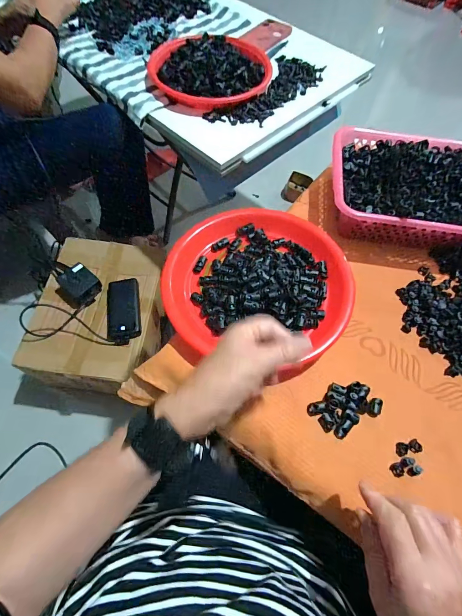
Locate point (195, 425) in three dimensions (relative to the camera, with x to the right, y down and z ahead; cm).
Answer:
(-2.9, 9.8, 26.4)

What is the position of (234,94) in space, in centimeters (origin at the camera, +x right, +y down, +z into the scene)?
(0.7, -43.4, 64.6)

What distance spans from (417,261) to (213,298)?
343mm

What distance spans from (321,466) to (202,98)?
684mm

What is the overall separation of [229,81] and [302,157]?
66.8 centimetres

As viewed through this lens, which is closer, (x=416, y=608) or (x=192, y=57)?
(x=416, y=608)

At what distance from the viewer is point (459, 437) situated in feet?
1.294

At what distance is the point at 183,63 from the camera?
0.660m

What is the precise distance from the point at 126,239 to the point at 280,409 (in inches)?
32.64

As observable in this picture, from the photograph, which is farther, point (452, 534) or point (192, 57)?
point (192, 57)

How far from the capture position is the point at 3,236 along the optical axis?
89.7 centimetres

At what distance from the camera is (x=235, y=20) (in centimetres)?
79.9

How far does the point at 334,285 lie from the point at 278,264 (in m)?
0.084

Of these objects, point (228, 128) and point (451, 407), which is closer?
point (451, 407)

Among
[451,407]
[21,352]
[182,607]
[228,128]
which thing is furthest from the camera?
[21,352]

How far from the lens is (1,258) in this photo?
36.65 inches

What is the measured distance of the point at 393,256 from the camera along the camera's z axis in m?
0.516

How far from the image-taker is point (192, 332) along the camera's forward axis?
0.422m

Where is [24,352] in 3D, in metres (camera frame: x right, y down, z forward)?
(-0.478, 0.104, 0.735)

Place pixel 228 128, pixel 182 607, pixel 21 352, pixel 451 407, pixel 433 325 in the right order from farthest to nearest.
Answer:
1. pixel 21 352
2. pixel 228 128
3. pixel 433 325
4. pixel 451 407
5. pixel 182 607

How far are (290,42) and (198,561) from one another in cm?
101.6

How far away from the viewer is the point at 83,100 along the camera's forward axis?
157.0cm

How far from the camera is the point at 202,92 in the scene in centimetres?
64.3
